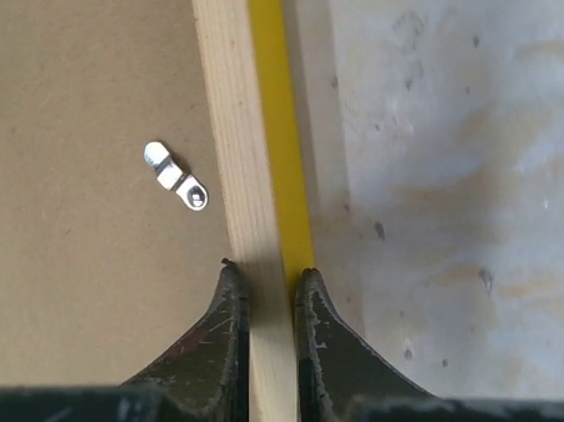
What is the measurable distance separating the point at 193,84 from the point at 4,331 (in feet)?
0.427

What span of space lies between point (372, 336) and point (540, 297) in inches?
1.84

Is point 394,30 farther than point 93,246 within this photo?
No

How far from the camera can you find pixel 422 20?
12.9 cm

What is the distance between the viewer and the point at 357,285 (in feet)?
0.502

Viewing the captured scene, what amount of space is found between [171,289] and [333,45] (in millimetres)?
91

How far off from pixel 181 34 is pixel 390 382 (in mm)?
113

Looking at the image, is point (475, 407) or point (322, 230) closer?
point (475, 407)

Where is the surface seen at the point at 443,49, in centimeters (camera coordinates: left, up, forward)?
(-3.9, 3.9, 12.8)

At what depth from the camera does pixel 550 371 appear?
13.7 cm

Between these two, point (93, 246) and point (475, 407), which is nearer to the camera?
point (475, 407)

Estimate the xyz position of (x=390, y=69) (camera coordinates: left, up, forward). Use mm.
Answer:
(-27, 36, 134)

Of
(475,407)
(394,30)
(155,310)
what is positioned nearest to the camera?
(475,407)

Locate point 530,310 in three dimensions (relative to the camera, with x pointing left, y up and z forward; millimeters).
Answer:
(-63, -25, 136)

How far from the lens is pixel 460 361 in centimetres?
14.6

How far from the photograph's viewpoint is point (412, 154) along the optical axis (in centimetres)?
13.8

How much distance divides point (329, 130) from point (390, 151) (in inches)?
0.68

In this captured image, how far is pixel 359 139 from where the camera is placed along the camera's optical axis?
142 millimetres

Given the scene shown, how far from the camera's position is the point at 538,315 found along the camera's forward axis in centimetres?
13.5

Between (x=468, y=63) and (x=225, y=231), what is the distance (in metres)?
0.081

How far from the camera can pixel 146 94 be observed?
0.161 metres

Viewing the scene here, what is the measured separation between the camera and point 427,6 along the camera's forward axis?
0.418 feet

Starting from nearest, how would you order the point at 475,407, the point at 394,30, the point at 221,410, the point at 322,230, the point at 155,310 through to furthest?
the point at 475,407
the point at 221,410
the point at 394,30
the point at 322,230
the point at 155,310
